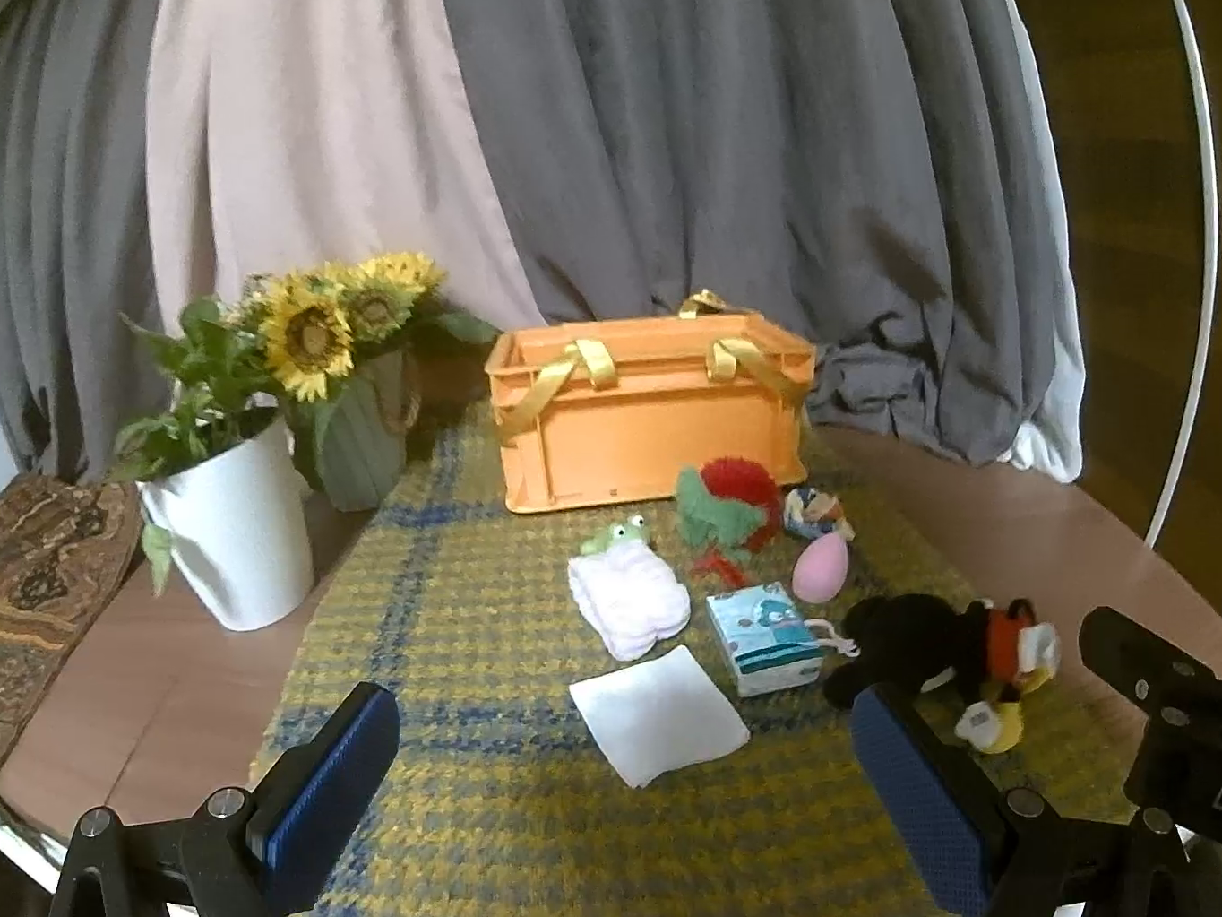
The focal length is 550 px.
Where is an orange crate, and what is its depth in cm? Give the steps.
Position in the image: (648, 421)
Endpoints: (496, 423), (810, 386)
Size in the image = √((810 − 496)² + (423 − 386)²) = 316 px
Actual size ≈ 27.9 cm
Distance from the camera = focal length × actual size ÷ size in the image = 550 × 27.9 ÷ 316 = 48.6 cm
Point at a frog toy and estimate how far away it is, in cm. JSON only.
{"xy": [623, 535], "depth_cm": 39.3}
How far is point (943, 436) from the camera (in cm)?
59.5
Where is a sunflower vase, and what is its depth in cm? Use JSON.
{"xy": [362, 430], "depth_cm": 50.5}
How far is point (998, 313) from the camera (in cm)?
46.5
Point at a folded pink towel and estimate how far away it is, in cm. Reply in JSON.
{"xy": [626, 602], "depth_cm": 33.1}
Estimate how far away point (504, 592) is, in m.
0.407
